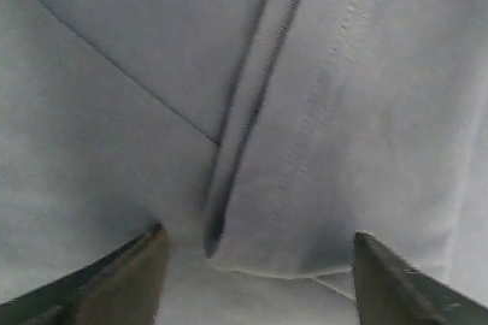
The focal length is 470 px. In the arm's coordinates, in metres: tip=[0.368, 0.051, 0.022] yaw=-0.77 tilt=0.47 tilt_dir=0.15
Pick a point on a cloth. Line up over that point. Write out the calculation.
Cloth: pixel (276, 74)
Where the gripper would land: (250, 224)
Offset right in the picture ≈ 0.009 m
Offset up in the picture ≈ 0.050 m
Picture right, in the arm's axes = (cos(yaw), sin(yaw)) = (cos(-0.77), sin(-0.77)) = (0.718, -0.696)
Picture up, in the arm's axes = (-sin(yaw), cos(yaw)) = (0.696, 0.718)
Move = offset right × picture right + offset up × picture up = 0.009 × (0.718, -0.696) + 0.050 × (0.696, 0.718) = (0.041, 0.030) m
New position = tip + move = (0.368, 0.051) + (0.041, 0.030) = (0.409, 0.081) m
Length of the move = √(0.041² + 0.030²) = 0.051 m
Lined up before moving (within 0.02 m)? 0.051 ≥ 0.02, so no
